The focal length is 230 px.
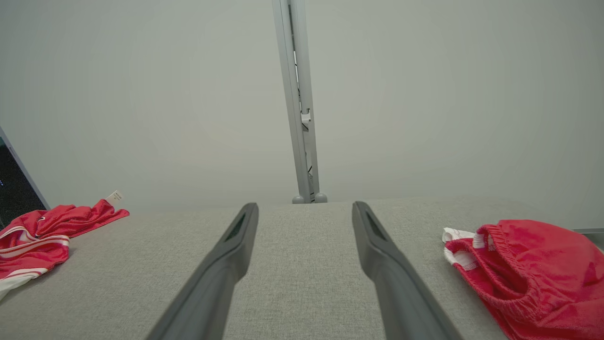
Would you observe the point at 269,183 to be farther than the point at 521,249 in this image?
Yes

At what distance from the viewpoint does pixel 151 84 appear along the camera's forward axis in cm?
62.7

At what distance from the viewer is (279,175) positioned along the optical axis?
2.352 feet

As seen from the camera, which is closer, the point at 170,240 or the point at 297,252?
the point at 297,252

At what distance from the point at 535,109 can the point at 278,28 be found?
2.233 feet

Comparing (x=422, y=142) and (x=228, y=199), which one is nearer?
(x=422, y=142)

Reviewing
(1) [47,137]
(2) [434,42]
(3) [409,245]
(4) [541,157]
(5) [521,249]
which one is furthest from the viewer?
(1) [47,137]

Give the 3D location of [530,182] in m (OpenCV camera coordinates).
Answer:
(0.670, -0.019, 0.656)

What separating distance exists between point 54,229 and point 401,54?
81.8 cm

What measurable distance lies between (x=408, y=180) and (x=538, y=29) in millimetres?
452

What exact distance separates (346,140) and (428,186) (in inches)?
11.29

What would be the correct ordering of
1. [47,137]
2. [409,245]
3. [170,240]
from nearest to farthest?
1. [409,245]
2. [170,240]
3. [47,137]

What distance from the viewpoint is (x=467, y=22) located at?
50.8 cm

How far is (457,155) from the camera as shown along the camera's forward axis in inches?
25.34

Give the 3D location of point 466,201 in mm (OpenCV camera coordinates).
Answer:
(284, 22, 395)

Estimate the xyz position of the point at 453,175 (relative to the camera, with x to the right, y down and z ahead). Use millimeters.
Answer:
(443, -40, 671)

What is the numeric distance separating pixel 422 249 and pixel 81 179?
1.042 m

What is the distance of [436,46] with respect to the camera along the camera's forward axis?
1.760ft

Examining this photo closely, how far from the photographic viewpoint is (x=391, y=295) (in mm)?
65

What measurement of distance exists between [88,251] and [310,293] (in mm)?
378

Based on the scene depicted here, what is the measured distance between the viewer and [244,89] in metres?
0.614

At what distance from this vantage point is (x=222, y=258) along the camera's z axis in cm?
7.5

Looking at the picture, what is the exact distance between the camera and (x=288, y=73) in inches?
23.34
